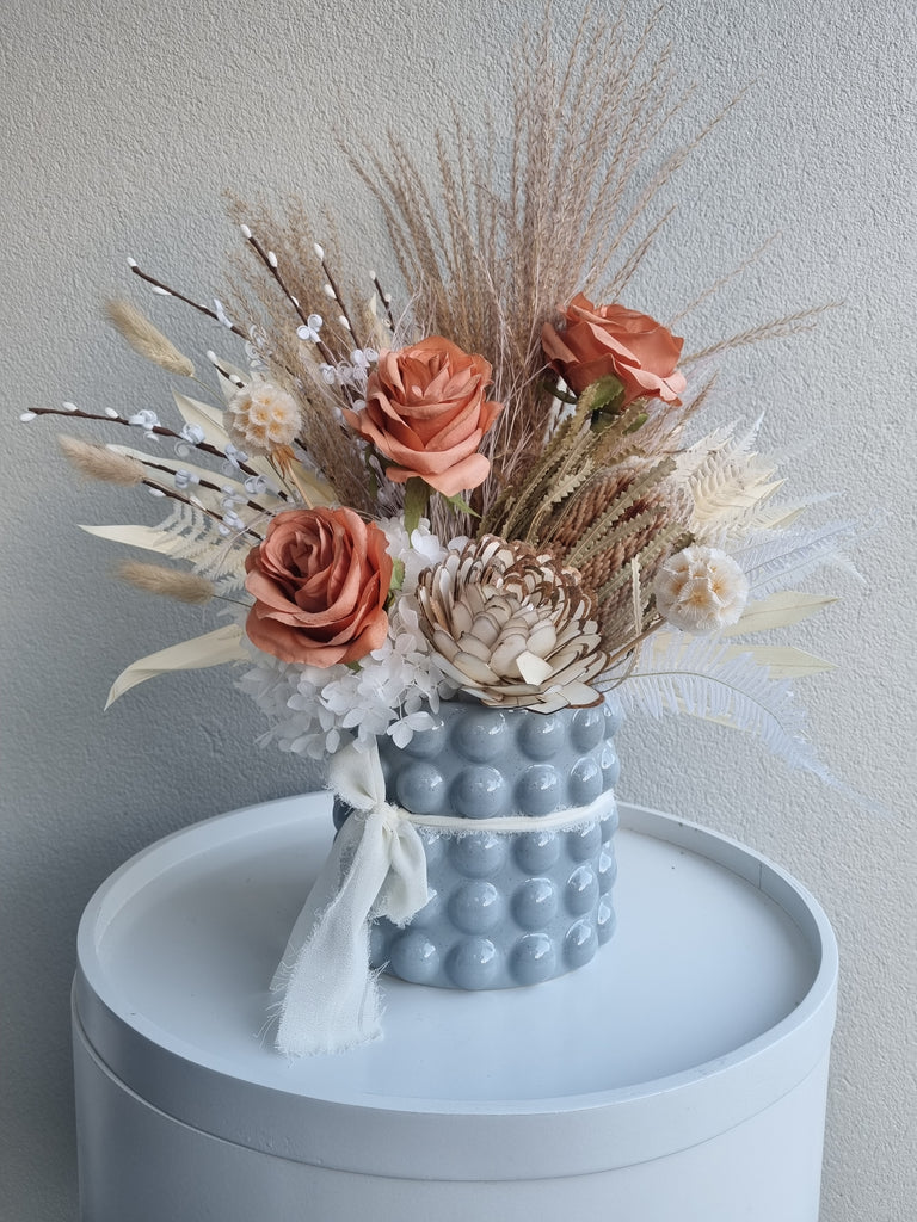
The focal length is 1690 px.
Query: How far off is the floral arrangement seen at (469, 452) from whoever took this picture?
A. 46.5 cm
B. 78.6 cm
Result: B. 78.6 cm
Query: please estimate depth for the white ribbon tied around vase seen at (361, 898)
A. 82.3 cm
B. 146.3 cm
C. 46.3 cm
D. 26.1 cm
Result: A. 82.3 cm
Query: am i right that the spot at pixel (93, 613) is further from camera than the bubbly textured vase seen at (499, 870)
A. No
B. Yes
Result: B. Yes
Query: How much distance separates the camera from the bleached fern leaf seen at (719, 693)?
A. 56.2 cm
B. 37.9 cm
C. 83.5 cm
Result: C. 83.5 cm
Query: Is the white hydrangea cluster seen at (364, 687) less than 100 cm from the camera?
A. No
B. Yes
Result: B. Yes
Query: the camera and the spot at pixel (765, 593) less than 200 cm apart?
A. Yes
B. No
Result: A. Yes
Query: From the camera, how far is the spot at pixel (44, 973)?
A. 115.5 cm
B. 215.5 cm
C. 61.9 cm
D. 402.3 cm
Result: A. 115.5 cm
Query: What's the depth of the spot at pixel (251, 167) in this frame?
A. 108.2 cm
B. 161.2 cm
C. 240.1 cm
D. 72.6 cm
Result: A. 108.2 cm
